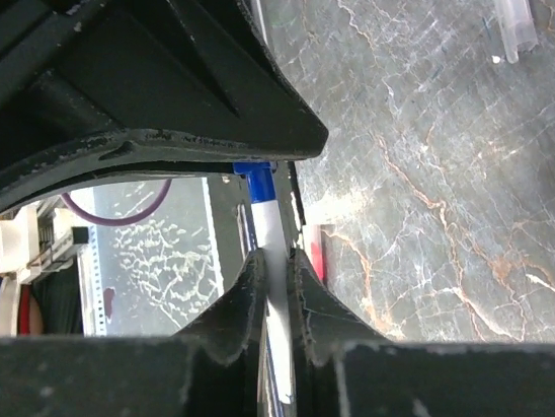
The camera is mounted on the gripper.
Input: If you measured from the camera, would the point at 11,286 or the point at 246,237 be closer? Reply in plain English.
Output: The point at 246,237 is the nearer one.
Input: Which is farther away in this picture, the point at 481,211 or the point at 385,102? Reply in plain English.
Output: It's the point at 385,102.
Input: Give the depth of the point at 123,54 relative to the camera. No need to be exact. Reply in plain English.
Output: Roughly 10 cm from the viewpoint.
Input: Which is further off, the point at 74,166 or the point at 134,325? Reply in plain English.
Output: My answer is the point at 134,325.
